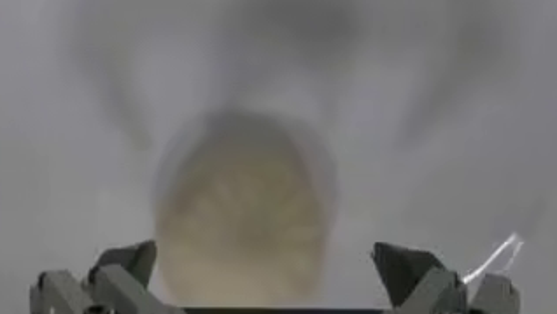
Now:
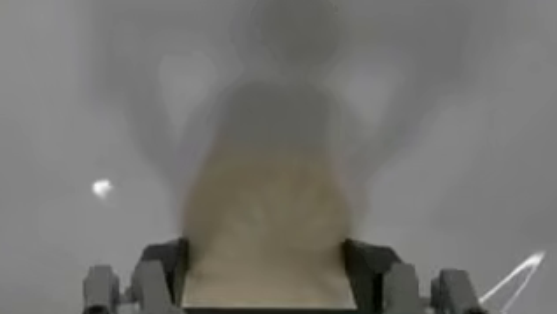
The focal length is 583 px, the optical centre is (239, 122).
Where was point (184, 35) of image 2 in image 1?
[177, 31]
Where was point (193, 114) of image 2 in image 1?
[182, 106]
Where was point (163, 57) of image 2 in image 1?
[156, 50]
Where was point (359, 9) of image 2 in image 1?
[342, 13]
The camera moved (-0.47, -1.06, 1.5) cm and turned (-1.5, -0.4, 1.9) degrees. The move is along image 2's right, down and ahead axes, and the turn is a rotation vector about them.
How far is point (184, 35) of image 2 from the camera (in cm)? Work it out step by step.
Same point in image 1: (177, 31)
Lens distortion: small
Corrected for the turn = (177, 31) rotated by (1.5, 0.4, -1.9) degrees = (178, 17)
Shift in y = 17 − 35 = -18 px
Pixels from centre = 17 − 122 = -105 px
Depth = (focal length × move down − pixels from centre × move ahead) ÷ shift = (583 × (-1.06) − (-105) × 1.5) ÷ (-18) = (-617.98 − (-157.5)) ÷ (-18) = -460.48 ÷ (-18) = 25.6 cm
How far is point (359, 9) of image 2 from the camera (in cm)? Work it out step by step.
Same point in image 1: (342, 13)
Lens distortion: small
Corrected for the turn = (342, 13) rotated by (1.5, 0.4, -1.9) degrees = (343, -6)
Shift in x = 343 − 359 = -16 px
Pixels from centre = 343 − 239 = 104 px
Depth = (focal length × move right − pixels from centre × move ahead) ÷ shift = (583 × (-0.47) − 104 × 1.5) ÷ (-16) = (-274.01 − 156) ÷ (-16) = -430.01 ÷ (-16) = 26.9 cm
